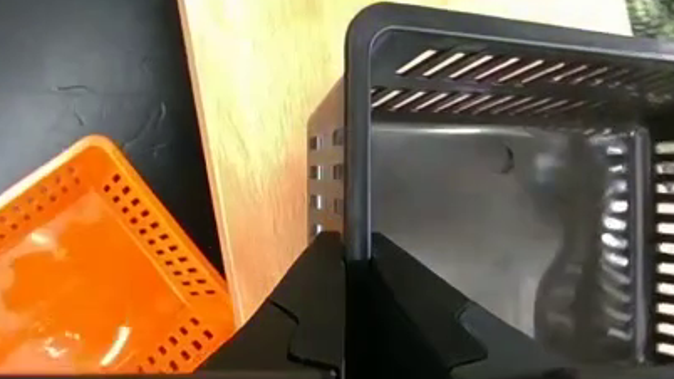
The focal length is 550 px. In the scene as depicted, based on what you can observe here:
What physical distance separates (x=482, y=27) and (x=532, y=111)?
2.68 inches

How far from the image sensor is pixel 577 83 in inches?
5.46

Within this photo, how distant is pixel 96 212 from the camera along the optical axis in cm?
28.8

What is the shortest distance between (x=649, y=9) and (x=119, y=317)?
34.7 cm

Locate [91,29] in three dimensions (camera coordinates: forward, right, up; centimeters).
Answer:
(29.8, -13.8, 9.0)

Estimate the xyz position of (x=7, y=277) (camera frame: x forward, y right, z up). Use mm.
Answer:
(267, -165, -44)

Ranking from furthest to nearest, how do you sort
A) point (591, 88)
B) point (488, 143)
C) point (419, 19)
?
point (488, 143) > point (591, 88) > point (419, 19)

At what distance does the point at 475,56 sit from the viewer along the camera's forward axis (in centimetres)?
11.5

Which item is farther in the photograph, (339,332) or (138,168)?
(138,168)

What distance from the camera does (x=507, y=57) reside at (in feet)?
0.39

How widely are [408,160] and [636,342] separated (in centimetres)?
10.1

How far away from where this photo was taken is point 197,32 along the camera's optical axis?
17.6 cm

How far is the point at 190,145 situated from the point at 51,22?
3.94 inches

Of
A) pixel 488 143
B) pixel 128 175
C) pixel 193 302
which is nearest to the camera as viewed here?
pixel 488 143

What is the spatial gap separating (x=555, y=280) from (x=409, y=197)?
58 mm

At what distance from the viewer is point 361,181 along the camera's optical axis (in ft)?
0.31

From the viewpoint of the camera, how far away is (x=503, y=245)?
0.18 m

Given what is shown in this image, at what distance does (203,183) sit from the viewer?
0.32m

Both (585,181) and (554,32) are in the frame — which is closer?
(554,32)

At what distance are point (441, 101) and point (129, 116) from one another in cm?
21.1

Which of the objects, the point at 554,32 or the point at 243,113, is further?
the point at 243,113

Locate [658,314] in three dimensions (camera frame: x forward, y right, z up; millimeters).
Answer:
(188, 107, -41)

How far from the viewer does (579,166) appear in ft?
0.62
